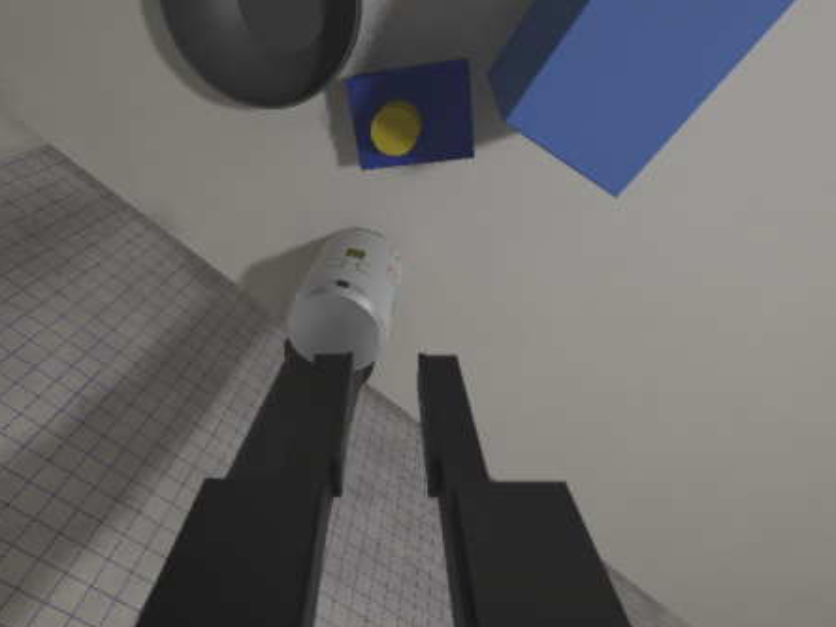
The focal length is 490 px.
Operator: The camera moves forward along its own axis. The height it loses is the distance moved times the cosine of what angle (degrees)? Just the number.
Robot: 32
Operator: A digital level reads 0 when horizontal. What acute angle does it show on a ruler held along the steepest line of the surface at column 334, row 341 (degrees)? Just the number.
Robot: 0
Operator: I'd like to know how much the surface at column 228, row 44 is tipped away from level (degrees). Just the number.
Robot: 43
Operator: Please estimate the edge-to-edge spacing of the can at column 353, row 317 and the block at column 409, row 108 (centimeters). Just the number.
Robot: 6
